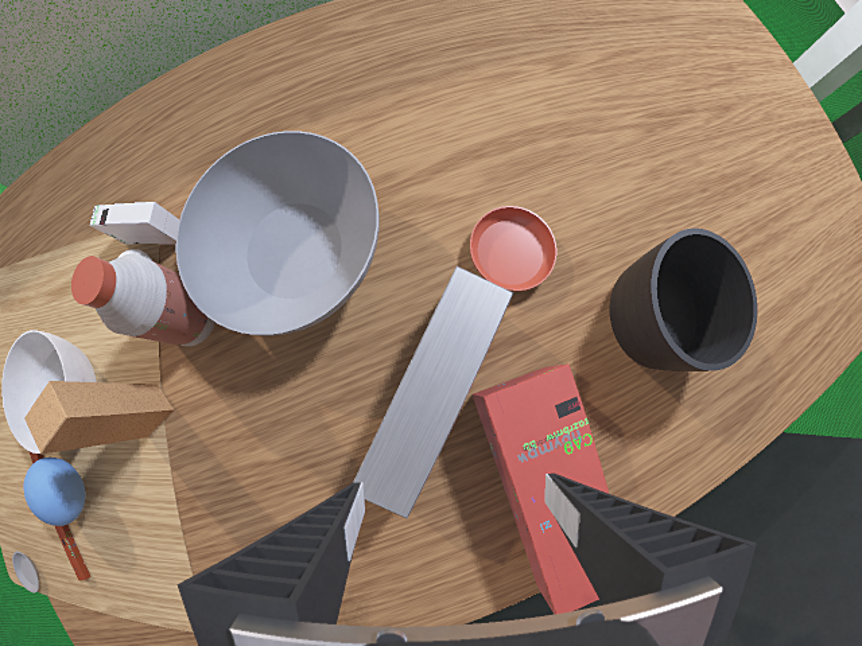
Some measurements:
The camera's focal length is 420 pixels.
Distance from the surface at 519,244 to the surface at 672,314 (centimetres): 15.4
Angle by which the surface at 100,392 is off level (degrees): 90
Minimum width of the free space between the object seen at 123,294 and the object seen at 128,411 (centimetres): 4.1
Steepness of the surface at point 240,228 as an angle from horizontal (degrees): 40
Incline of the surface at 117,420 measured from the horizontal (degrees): 90
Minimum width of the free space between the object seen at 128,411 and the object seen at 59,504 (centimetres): 8.8
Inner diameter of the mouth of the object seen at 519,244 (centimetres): 6.8
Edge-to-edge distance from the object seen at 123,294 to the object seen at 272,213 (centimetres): 0.4
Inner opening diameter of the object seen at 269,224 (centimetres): 15.2
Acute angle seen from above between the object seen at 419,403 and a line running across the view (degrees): 65
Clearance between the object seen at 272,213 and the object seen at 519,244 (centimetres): 7.4
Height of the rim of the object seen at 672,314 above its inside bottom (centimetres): 7.5
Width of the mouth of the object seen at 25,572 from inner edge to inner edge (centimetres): 4.9
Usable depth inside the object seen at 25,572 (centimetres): 0.7
